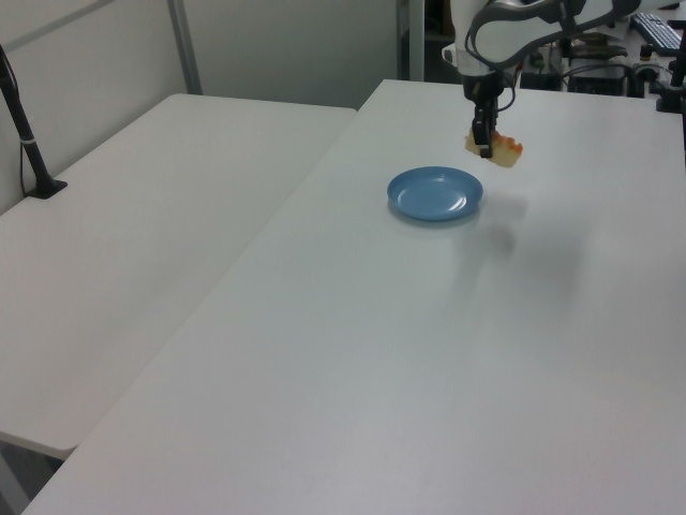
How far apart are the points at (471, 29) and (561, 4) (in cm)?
14.9
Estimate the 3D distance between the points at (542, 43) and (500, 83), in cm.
20.9
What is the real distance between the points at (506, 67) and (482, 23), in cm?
8.1
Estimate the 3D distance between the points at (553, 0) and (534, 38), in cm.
5.9
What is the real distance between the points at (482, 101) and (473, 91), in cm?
2.6
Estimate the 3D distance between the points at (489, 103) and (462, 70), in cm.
9.5
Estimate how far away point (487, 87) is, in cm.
119.4
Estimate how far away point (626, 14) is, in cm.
92.8
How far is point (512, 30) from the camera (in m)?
0.997
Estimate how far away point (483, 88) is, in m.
1.195
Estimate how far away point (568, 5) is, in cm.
94.4
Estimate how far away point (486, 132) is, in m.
1.222
